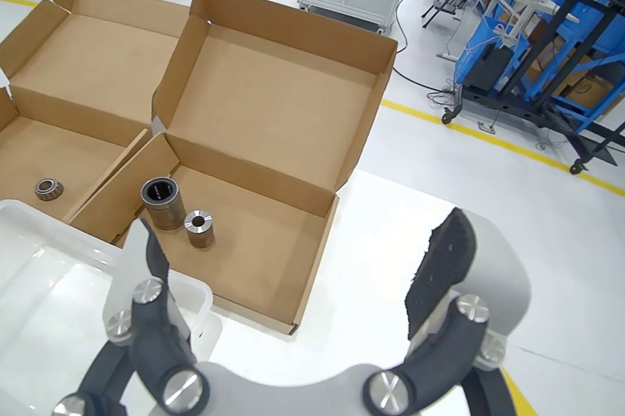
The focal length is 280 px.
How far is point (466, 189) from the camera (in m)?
1.444
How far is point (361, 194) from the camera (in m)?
0.520
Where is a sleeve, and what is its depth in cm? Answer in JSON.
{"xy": [161, 202], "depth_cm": 37.6}
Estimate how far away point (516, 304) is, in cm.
7.5
